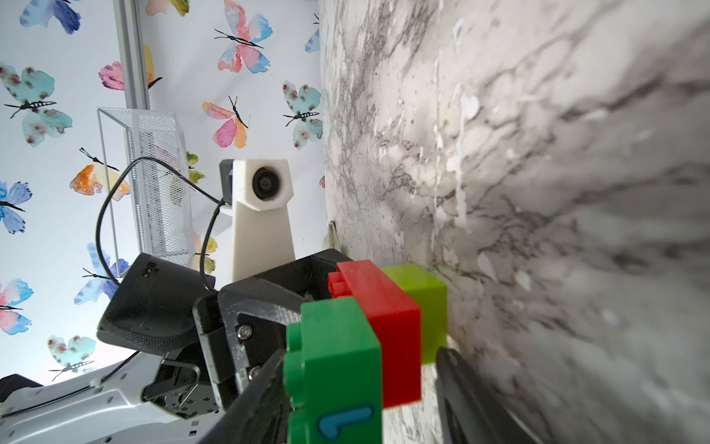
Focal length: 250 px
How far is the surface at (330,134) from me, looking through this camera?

43.3cm

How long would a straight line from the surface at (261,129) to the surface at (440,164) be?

61.9cm

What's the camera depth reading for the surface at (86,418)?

21.4cm

